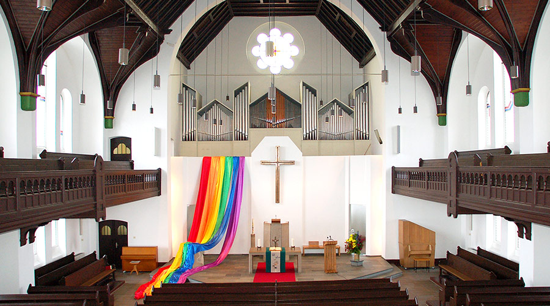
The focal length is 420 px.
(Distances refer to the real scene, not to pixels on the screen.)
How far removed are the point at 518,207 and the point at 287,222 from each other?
825 cm

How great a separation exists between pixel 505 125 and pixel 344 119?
5609 mm

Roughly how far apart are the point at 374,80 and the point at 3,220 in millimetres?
12343

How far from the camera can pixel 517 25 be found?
877 cm

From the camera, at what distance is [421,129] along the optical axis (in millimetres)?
13922

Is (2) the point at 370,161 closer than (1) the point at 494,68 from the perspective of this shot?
No

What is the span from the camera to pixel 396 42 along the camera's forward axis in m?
13.6

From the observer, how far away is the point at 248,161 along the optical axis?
14.7 m

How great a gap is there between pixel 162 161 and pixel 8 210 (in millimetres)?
7463

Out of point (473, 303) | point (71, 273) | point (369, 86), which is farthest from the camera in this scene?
point (369, 86)

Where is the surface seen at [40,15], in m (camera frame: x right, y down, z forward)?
(-4.86, -2.84, 8.61)

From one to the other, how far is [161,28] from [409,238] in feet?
33.9

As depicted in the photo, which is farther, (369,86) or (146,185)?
(369,86)

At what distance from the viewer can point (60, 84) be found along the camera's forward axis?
1193 cm

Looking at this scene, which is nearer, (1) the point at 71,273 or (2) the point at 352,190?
(1) the point at 71,273

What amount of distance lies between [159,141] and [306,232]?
19.6 feet

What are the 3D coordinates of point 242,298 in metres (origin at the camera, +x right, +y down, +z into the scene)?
(-0.61, 2.71, 7.79)

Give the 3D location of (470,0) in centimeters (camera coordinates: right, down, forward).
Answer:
(442, -344, 940)

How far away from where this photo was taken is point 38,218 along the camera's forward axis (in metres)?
6.97

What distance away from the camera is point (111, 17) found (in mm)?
10586

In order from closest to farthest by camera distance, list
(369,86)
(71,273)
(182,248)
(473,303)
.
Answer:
1. (473,303)
2. (71,273)
3. (182,248)
4. (369,86)

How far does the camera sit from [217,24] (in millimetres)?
16438

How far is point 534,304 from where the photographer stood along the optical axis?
738 cm
